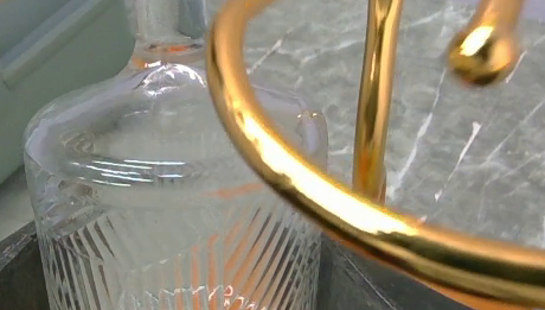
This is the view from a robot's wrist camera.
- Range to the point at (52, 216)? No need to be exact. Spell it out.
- ninety-six millimetres
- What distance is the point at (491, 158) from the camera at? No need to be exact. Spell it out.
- four hundred fifty-seven millimetres
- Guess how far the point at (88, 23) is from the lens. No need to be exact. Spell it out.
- four hundred seventy-six millimetres
